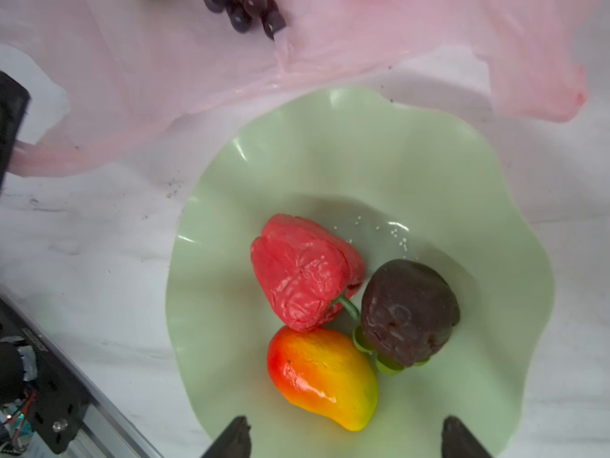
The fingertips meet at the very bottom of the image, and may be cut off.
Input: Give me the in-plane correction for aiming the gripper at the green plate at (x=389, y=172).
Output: right: 1.2 inches / up: 1.8 inches
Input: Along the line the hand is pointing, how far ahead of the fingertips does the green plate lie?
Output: 5.2 inches
